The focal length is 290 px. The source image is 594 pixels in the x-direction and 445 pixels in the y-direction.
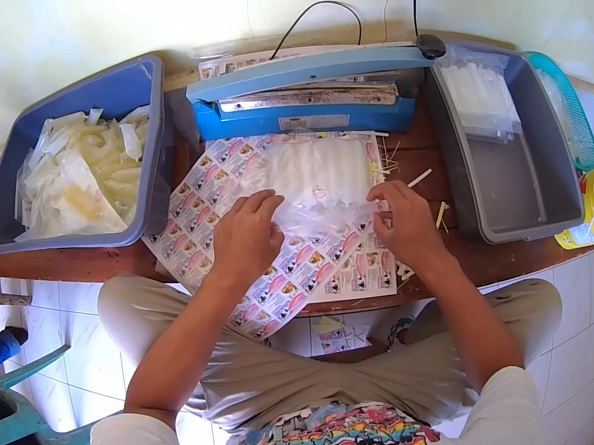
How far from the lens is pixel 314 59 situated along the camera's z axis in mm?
375

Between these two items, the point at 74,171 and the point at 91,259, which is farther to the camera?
the point at 91,259

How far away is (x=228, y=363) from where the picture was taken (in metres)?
0.412

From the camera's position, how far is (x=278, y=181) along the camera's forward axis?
0.477m

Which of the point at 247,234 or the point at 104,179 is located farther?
the point at 104,179

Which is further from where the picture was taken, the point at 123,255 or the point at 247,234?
the point at 123,255

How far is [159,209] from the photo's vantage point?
50.2 centimetres

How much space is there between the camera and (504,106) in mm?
434

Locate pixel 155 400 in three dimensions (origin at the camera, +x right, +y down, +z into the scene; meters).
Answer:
(-0.178, 0.240, 0.297)

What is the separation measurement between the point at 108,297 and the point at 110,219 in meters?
0.148

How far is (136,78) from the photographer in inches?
17.96

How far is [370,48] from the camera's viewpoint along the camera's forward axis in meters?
0.361

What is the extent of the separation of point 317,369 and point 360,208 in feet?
0.982

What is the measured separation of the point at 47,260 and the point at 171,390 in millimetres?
468

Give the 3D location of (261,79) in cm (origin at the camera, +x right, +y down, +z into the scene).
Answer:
(-4.9, -21.5, 39.7)

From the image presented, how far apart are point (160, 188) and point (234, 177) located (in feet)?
0.477

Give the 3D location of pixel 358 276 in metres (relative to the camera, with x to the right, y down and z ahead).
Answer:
(0.104, 0.090, 0.474)

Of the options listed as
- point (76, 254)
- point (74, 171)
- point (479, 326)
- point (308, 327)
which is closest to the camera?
point (479, 326)

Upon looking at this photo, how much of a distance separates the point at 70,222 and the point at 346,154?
1.679ft

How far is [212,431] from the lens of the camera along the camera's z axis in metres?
0.687

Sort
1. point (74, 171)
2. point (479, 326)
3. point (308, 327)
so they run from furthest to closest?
point (308, 327) > point (74, 171) > point (479, 326)

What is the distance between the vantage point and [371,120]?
0.483 m

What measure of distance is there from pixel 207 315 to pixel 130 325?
5.08 inches
